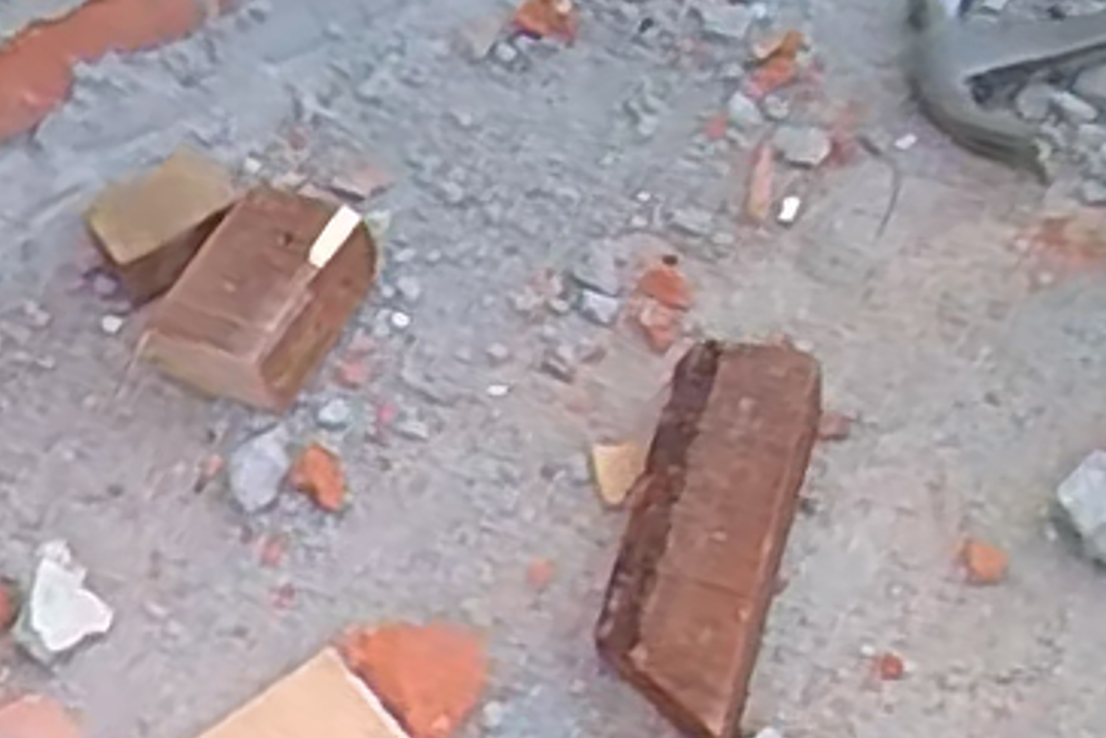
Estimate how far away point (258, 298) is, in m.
0.677
